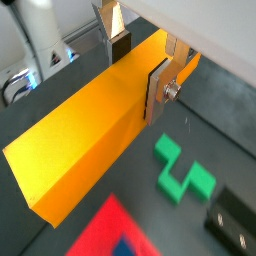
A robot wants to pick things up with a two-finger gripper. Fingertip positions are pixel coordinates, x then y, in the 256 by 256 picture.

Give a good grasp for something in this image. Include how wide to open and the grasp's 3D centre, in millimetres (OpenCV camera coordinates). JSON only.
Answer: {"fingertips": [[154, 179], [187, 195]], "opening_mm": 85, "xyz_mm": [118, 113, 404]}

